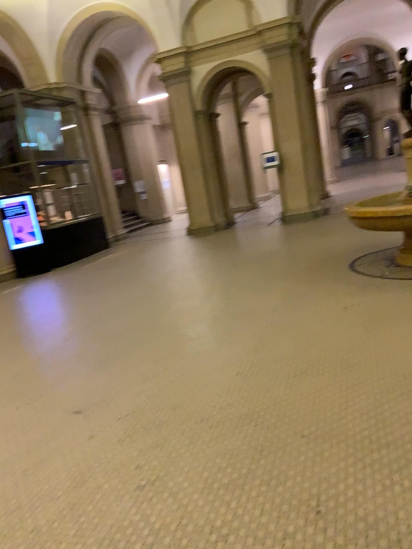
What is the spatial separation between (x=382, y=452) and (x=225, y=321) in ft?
8.21

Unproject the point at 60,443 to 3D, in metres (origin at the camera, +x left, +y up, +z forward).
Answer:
(0.90, -1.09, 2.83)

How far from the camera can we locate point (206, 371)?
3529 mm

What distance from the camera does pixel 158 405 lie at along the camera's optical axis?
10.1 ft

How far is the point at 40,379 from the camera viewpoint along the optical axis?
3914mm

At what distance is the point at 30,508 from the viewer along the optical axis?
228 cm

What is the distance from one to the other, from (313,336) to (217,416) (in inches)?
53.3

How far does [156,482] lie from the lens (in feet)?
7.56

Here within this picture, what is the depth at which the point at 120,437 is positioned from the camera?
9.09 ft

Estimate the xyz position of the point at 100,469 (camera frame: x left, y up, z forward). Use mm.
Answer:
(569, -1099, 2488)

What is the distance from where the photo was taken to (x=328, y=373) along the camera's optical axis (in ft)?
10.3

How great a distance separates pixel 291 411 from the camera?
8.95ft

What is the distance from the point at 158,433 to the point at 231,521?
88cm

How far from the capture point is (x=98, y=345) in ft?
14.9

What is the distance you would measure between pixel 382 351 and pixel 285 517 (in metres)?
1.74

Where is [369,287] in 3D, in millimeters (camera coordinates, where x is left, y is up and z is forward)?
(-1741, -200, 4832)

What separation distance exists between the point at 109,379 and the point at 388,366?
6.91 ft
